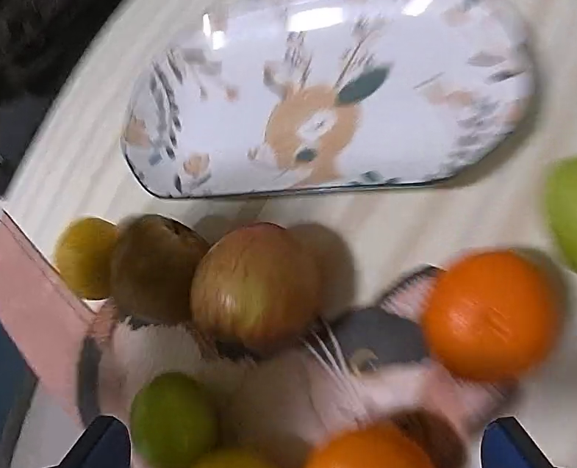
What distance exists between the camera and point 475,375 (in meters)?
0.173

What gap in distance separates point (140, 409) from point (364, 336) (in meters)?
0.132

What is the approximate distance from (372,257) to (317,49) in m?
0.151

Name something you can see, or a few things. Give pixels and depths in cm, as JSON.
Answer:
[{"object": "green lime", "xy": [173, 420], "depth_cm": 22.5}, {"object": "yellow-green citrus", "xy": [87, 255], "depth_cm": 27.9}, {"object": "oval tray", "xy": [484, 38], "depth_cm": 23.9}]

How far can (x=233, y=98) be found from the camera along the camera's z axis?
315mm

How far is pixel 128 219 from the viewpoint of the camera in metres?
0.332

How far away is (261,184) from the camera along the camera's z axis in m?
0.280

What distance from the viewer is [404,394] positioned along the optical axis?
0.710 ft

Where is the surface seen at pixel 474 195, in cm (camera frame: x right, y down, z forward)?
(10.0, -2.3, 23.3)

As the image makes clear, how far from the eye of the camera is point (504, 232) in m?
0.221

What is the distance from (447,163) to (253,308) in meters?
0.129

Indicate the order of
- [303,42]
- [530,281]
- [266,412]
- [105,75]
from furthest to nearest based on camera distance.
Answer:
[105,75] → [303,42] → [266,412] → [530,281]

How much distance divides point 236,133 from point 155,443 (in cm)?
20.2

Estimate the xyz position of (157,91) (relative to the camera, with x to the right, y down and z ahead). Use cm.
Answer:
(-10.0, -11.2, 32.9)

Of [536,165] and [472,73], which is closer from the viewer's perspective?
[536,165]

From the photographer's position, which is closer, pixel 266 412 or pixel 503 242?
pixel 503 242

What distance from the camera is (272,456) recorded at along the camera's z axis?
23.3cm

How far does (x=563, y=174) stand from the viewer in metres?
0.182
